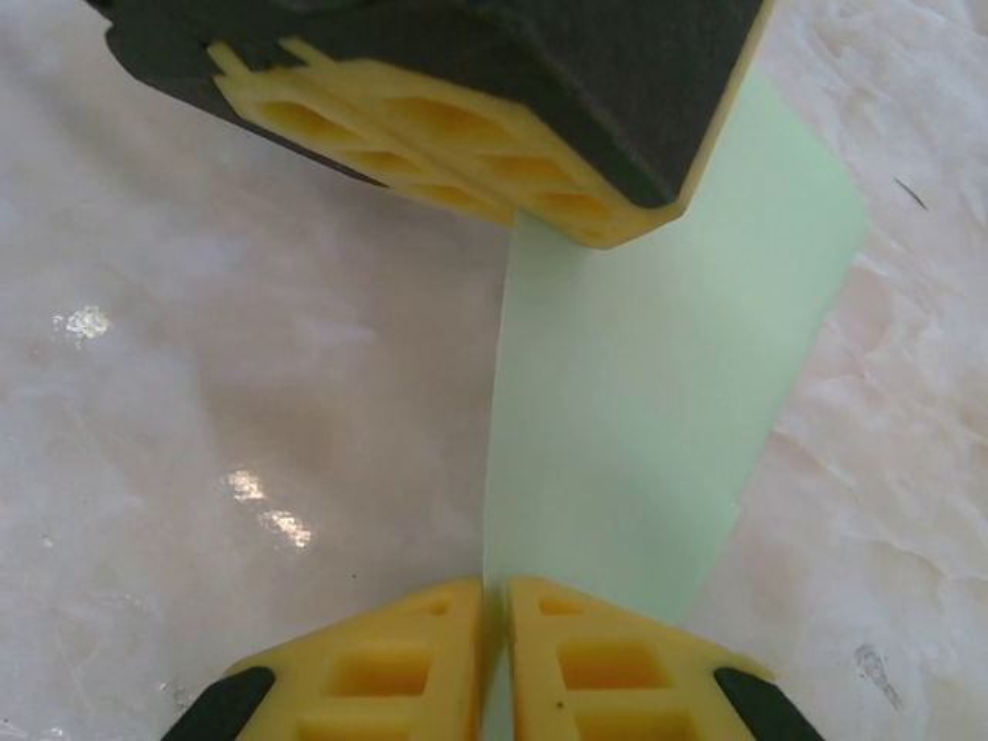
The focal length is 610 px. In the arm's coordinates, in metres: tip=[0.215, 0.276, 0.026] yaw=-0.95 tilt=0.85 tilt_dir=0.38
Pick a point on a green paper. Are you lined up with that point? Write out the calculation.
Green paper: pixel (653, 354)
Spot straight below the gripper: (469, 607)
Error right in the image ≈ 0.040 m
Error up in the image ≈ 0.053 m
Image right, in the arm's axes = (cos(yaw), sin(yaw)) = (cos(-0.95), sin(-0.95)) = (0.582, -0.813)
Image up, in the arm's axes = (-sin(yaw), cos(yaw)) = (0.813, 0.582)
Move = error right · image right + error up · image up = 0.040 · (0.582, -0.813) + 0.053 · (0.813, 0.582) = (0.066, -0.002) m
Target = tip + move = (0.215, 0.276) + (0.066, -0.002) = (0.281, 0.274) m
Distance to move = √(0.066² + (-0.002)²) = 0.066 m
Lined up (within 0.02 m)? 0.066 ≥ 0.02, so no
